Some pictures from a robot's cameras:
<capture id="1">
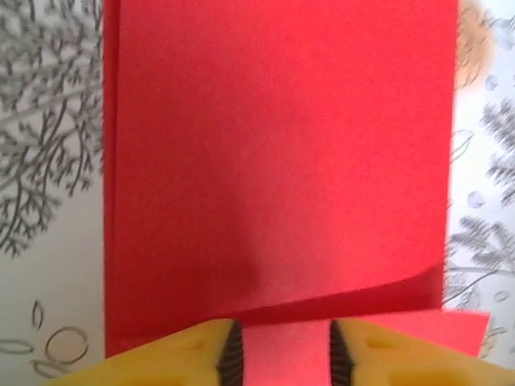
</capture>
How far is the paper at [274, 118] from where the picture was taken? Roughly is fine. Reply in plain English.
About 11 cm from the camera.
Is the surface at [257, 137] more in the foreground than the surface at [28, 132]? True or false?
false
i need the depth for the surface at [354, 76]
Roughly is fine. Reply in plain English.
Around 12 cm.
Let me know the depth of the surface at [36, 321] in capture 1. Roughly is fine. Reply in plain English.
Roughly 9 cm.
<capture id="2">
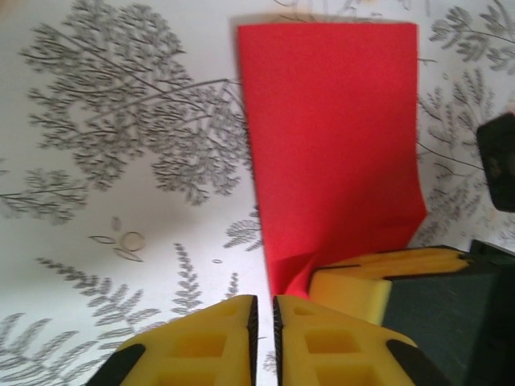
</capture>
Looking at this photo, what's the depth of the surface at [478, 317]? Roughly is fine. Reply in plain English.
Somewhere near 11 cm.
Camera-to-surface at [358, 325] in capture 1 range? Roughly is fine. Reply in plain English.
It's about 8 cm away.
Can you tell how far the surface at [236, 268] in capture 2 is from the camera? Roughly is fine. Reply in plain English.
Its depth is about 13 cm.
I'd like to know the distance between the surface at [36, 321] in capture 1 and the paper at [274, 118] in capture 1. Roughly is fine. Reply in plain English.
Around 6 cm.
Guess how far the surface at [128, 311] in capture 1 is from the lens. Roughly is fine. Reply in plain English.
10 cm from the camera.
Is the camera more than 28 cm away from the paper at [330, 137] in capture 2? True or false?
false
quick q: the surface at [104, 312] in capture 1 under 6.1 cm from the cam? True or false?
false
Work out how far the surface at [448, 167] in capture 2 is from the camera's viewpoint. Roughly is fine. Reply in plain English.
18 cm from the camera.
